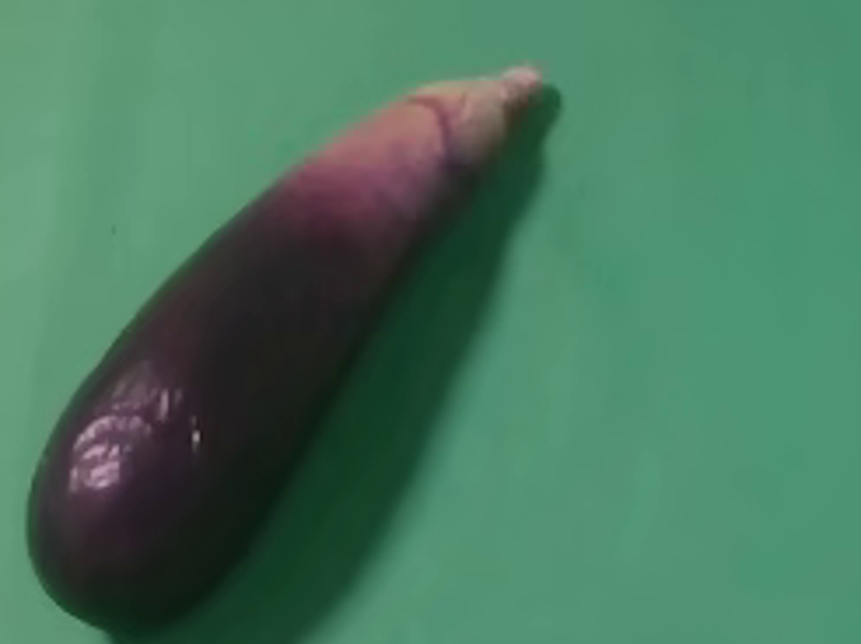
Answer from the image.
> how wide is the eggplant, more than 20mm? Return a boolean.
True
